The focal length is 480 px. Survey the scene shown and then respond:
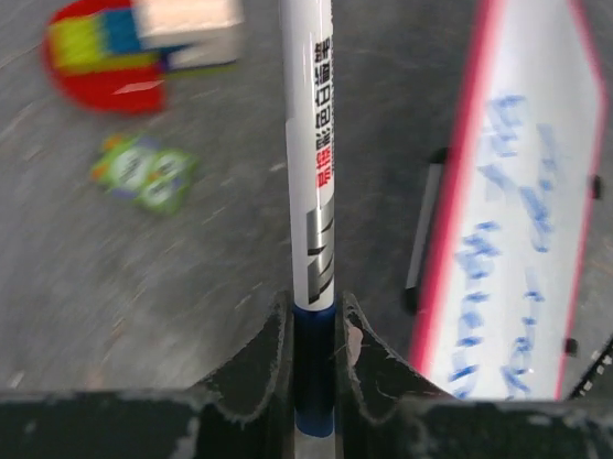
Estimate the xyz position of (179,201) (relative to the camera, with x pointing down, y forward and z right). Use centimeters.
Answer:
(-2.3, 40.2, -10.6)

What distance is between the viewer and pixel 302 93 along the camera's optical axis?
0.355 feet

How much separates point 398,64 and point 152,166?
0.243 metres

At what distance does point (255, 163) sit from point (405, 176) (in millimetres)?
137

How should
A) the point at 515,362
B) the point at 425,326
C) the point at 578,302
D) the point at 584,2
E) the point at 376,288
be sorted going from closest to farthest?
the point at 425,326 → the point at 515,362 → the point at 376,288 → the point at 578,302 → the point at 584,2

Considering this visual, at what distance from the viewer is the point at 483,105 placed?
0.245 meters

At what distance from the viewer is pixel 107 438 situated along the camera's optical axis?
34 mm

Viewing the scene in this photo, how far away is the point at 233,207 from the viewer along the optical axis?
0.409m

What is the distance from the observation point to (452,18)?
1.528 feet

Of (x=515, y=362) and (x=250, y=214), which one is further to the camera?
(x=250, y=214)

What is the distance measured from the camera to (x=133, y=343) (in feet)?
1.259

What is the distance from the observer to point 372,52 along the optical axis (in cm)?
44.7

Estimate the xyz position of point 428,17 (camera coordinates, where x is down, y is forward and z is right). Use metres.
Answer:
(-0.206, 0.461, 0.118)

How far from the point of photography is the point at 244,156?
0.416 metres

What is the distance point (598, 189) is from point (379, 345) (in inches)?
17.68

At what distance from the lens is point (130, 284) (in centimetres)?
38.8

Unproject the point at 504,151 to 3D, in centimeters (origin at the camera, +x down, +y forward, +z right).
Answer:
(-4.5, 27.1, 11.4)

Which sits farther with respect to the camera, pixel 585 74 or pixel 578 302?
pixel 578 302

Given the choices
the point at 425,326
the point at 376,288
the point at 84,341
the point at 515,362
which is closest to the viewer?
the point at 425,326

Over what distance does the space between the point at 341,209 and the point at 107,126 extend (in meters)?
0.208

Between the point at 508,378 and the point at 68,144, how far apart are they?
1.236 feet

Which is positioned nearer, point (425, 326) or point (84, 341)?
point (425, 326)

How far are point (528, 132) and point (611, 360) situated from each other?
29.2 cm
